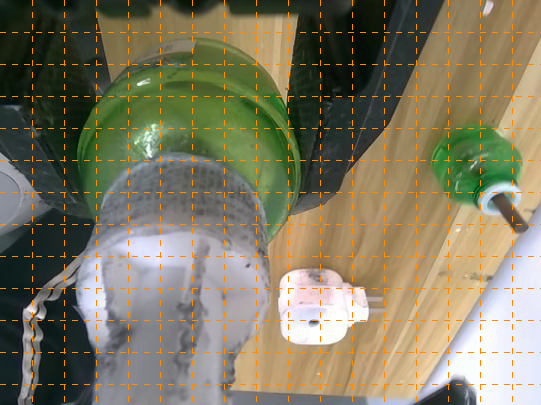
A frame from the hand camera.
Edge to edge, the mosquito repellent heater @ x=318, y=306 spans 0.073 m.
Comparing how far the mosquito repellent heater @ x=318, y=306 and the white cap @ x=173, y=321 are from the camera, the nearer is the white cap.
